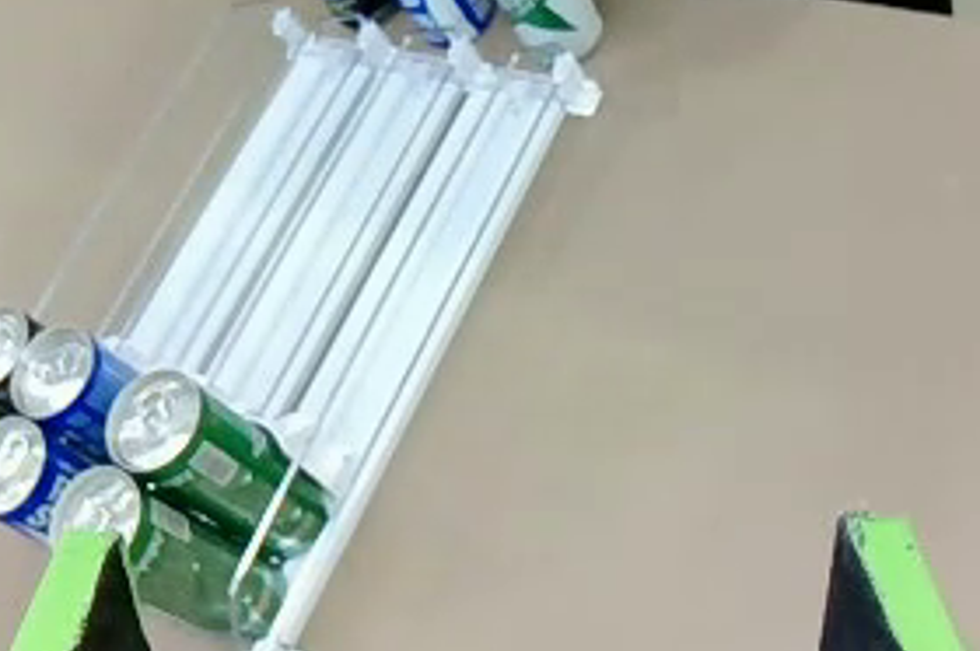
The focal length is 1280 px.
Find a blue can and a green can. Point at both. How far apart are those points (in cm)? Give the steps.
Blue can: pixel (71, 379), depth ~ 59.1 cm
Green can: pixel (197, 453), depth ~ 55.3 cm
Difference in the image plane ~ 7.8 cm
Depth difference = 59.1 - 55.3 = 3.8 cm
Total distance = sqrt(difference in the image plane**2 + depth difference**2) = sqrt(7.8**2 + 3.8**2) = 8.7 cm
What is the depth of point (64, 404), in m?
0.584
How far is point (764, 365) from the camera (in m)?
0.620
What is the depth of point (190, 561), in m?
0.560
